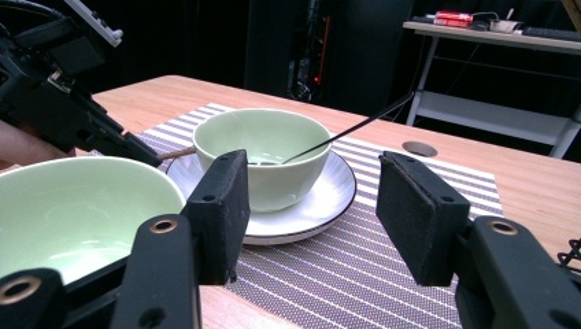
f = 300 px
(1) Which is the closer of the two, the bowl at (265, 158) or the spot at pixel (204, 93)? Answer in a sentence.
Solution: The bowl at (265, 158) is closest.
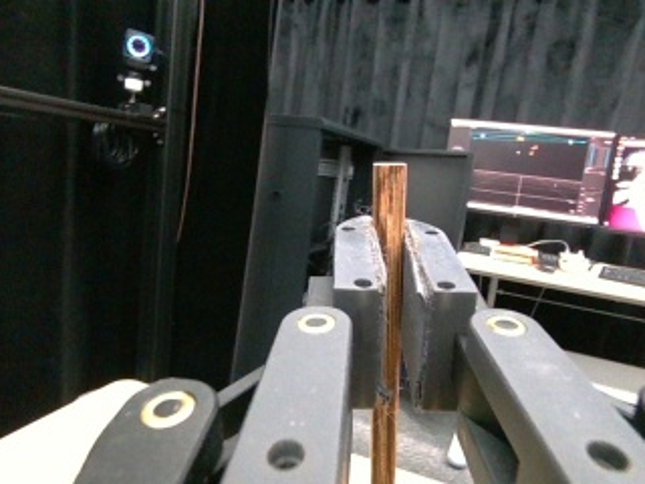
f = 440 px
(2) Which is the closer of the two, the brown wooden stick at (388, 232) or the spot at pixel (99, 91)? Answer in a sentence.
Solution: The brown wooden stick at (388, 232) is closest.
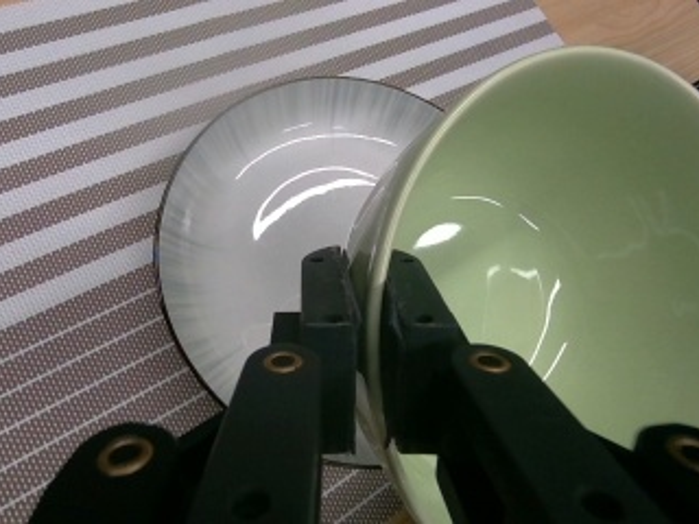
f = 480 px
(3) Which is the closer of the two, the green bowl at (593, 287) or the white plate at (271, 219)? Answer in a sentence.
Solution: The green bowl is closest.
